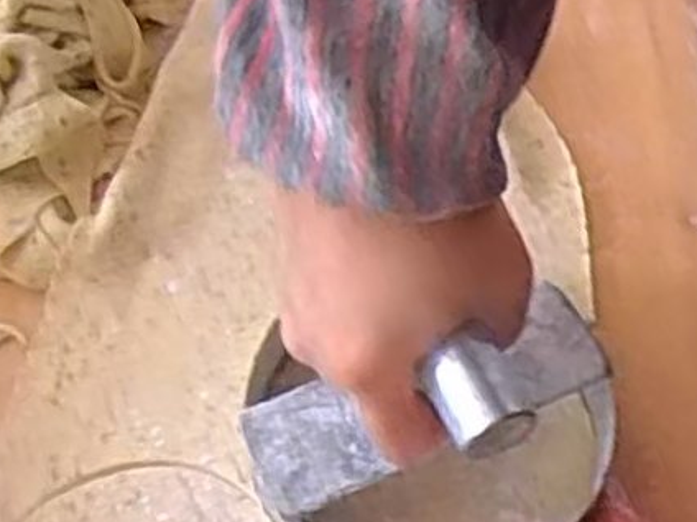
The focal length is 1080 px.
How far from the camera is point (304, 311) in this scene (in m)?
0.364

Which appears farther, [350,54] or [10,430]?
[10,430]

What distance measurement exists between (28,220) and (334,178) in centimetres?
23.4

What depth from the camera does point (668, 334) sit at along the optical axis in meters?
0.487

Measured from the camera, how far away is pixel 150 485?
0.448 metres

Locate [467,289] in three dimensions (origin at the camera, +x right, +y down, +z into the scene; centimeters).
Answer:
(3.8, 0.9, 35.2)

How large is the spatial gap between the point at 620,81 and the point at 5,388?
0.341 metres

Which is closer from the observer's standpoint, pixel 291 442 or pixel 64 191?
pixel 291 442

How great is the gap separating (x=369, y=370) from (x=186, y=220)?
0.195 meters

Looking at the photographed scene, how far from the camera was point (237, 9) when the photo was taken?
0.330 meters

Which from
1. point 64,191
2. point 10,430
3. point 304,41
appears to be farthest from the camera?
point 64,191

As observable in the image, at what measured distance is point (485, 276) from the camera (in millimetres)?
354

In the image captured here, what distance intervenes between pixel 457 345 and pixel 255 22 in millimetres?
122

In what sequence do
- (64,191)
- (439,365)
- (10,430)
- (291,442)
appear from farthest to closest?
(64,191) > (10,430) > (291,442) > (439,365)

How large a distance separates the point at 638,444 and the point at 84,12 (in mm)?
335

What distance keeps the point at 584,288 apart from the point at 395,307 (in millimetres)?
180

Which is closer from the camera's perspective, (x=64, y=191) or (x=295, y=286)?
(x=295, y=286)

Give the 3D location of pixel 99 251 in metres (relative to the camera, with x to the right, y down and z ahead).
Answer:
(-0.116, -0.004, 0.499)

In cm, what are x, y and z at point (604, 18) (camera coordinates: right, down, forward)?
(13.6, -13.0, 58.9)

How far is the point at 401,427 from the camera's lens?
1.192 ft

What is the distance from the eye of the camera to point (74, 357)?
18.91 inches

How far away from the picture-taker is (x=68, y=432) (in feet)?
1.517

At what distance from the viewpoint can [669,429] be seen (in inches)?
18.48
